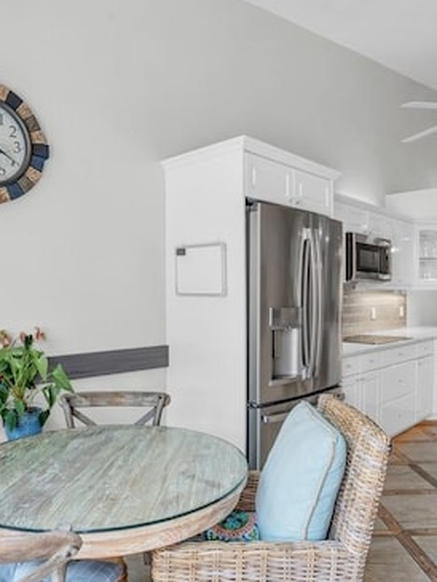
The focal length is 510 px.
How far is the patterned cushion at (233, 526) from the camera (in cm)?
176.4
